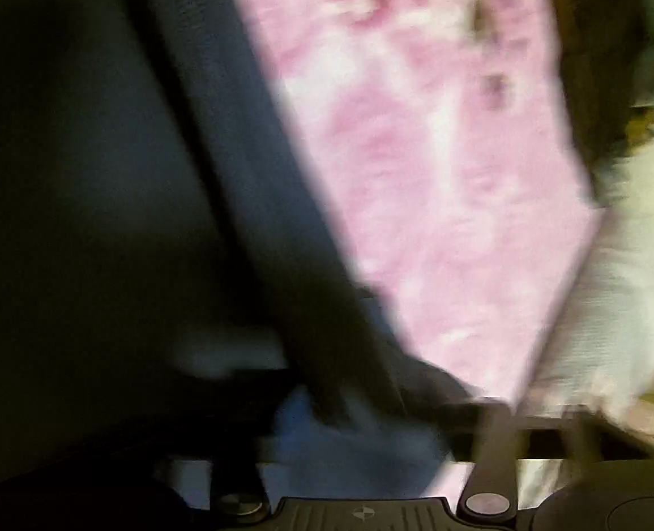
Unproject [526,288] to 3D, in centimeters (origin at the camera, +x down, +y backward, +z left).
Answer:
(2.9, -49.7, -25.7)

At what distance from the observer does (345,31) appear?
183mm

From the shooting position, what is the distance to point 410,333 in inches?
11.55

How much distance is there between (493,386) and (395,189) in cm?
34.3

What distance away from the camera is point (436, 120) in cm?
26.6

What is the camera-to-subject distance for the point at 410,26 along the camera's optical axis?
0.722 feet

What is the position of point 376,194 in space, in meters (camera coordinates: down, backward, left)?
(-0.040, -0.232, -0.028)

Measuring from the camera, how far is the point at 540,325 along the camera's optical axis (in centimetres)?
58.4

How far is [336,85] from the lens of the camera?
0.618 feet

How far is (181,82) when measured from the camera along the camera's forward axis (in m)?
0.10

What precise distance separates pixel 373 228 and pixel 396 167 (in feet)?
0.13

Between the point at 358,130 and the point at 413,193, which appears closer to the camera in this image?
the point at 358,130

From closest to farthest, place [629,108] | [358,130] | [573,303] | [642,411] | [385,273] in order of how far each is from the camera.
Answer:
[358,130] → [385,273] → [629,108] → [573,303] → [642,411]

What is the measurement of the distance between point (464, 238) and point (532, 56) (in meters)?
0.25

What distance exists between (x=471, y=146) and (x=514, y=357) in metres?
0.33

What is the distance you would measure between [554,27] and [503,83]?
0.731 feet

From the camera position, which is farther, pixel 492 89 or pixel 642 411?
pixel 642 411

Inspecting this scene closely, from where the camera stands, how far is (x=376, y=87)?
0.21 metres

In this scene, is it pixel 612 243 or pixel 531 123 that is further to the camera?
pixel 612 243

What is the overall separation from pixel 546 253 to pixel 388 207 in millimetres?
409

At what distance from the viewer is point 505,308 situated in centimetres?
45.2

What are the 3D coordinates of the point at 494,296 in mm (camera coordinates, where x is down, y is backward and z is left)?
(32, -417, -176)

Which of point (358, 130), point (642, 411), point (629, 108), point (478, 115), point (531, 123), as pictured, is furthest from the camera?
point (642, 411)
